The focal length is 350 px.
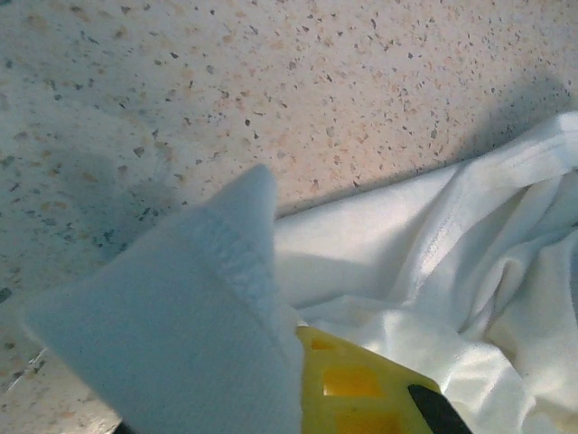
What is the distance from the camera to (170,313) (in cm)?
5.3

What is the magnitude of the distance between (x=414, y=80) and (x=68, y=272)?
0.517 ft

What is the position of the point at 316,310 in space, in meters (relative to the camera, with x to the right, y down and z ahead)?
(0.010, 0.035, 0.132)

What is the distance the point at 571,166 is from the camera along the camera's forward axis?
0.616 ft

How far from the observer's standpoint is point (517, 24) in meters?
0.21

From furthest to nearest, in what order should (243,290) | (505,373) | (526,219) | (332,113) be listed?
(526,219) > (505,373) > (332,113) > (243,290)

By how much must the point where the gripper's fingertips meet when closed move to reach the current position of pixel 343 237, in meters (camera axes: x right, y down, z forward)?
(0.021, -0.026, 0.049)

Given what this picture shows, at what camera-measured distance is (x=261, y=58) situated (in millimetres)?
119

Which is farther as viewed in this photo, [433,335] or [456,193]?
[456,193]

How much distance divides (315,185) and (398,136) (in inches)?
2.06

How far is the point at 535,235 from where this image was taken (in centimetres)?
18.7

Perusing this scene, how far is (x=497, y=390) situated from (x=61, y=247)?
18.5 cm

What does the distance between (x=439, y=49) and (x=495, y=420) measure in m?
0.18

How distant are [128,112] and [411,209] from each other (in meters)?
0.12

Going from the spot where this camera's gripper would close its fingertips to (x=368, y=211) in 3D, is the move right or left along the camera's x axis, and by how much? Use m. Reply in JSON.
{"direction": "right", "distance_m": 0.032}

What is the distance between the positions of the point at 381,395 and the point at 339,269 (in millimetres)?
82

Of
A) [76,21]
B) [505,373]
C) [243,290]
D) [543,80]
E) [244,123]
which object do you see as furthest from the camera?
[543,80]

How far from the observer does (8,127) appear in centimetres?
8.4

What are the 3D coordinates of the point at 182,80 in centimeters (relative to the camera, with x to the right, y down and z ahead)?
(-3.2, -4.1, 10.5)

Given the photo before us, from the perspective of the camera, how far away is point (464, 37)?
183mm

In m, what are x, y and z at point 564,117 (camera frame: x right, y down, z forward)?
(0.146, -0.052, 0.185)

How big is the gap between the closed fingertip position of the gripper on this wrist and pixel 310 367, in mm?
25

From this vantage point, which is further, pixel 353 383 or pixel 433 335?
pixel 433 335

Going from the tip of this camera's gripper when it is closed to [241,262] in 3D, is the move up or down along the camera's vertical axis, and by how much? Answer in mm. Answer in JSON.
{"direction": "up", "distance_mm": 26}

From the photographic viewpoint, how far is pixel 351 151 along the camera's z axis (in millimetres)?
144

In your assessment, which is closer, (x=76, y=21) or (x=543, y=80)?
(x=76, y=21)

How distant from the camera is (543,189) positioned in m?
0.19
